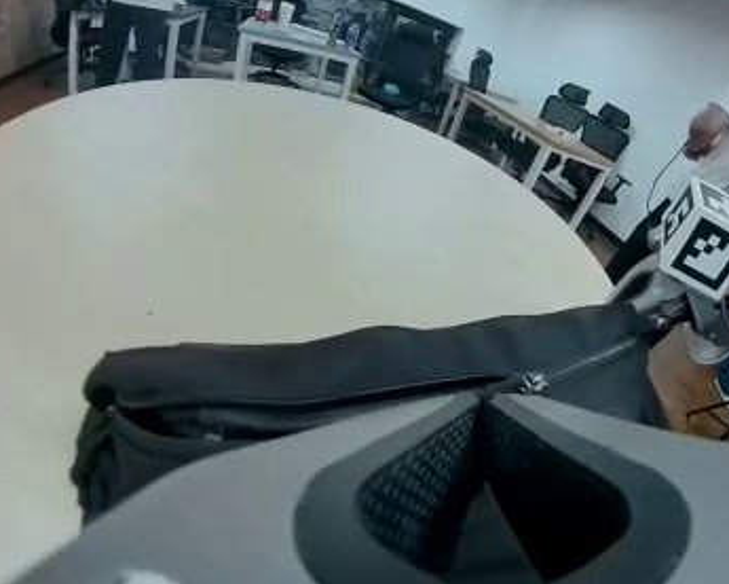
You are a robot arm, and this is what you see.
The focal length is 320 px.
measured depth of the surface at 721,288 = 15.8 cm
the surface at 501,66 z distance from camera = 360.7 cm
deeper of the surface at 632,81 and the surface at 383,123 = the surface at 632,81
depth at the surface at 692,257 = 16.8 cm
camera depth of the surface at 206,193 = 36.7 cm
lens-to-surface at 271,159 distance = 45.8 cm
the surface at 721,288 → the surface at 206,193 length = 53.5 cm
